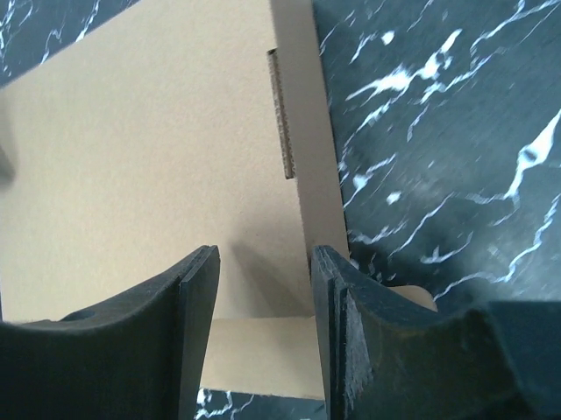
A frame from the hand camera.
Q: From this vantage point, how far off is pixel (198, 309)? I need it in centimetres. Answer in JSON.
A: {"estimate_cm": 11.3}
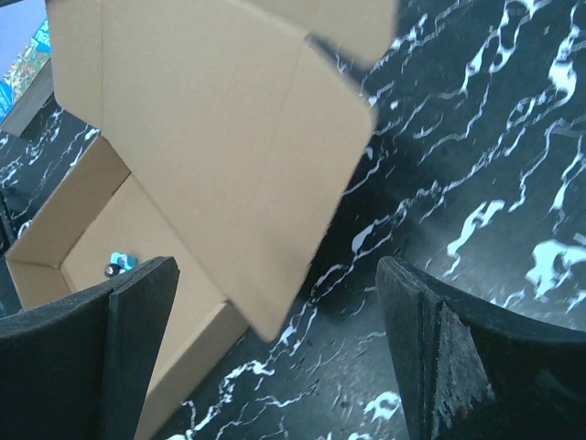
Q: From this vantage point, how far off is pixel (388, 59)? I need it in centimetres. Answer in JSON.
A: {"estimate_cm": 33.0}
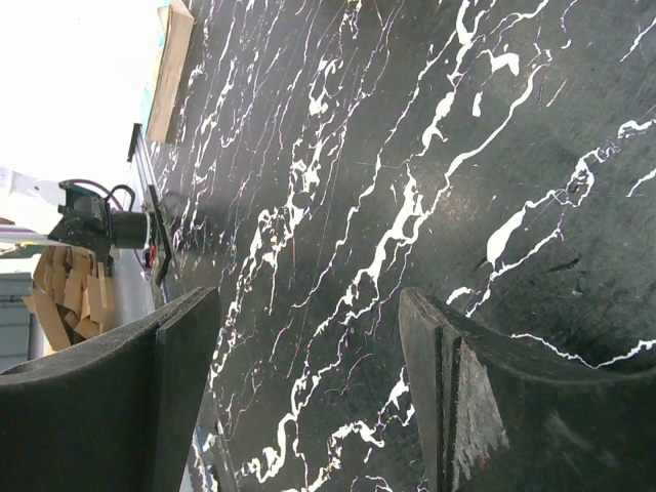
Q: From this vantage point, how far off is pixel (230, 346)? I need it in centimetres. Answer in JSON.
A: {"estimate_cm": 40.3}
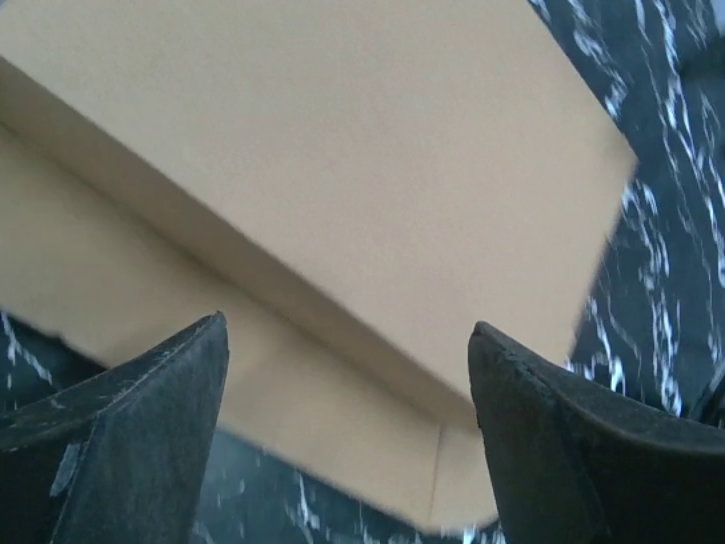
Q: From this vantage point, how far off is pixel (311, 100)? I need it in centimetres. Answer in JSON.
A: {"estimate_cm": 17.9}
